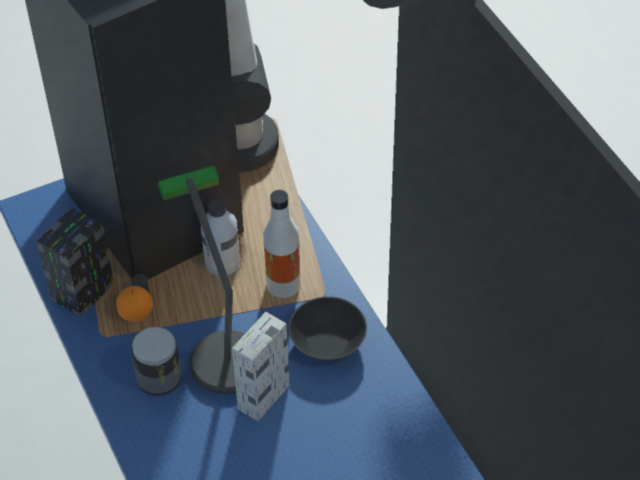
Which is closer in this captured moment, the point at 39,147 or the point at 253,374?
the point at 253,374

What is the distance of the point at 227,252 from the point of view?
2506 millimetres

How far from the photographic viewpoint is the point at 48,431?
3.461 meters

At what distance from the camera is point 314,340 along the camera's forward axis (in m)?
2.454

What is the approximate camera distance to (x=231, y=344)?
7.984ft

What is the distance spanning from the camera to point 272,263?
2.451 meters

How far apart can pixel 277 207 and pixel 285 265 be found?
133 millimetres

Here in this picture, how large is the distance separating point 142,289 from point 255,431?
32.5cm

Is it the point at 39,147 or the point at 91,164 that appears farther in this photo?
the point at 39,147

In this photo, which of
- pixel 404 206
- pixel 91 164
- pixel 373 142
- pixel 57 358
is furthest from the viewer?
pixel 373 142

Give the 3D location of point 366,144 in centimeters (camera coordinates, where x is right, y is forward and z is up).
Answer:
(13.0, 405.6, 26.7)

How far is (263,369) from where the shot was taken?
227.6 centimetres

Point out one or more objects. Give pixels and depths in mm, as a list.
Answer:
- box (261, 366): 2264 mm
- jar (156, 361): 2315 mm

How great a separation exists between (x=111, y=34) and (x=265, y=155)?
634 millimetres

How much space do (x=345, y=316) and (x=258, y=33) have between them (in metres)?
2.043

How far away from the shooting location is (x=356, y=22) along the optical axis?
438.3cm

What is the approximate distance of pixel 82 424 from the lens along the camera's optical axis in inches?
136.69

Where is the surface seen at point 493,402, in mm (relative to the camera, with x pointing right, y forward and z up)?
(371, 3101, -348)
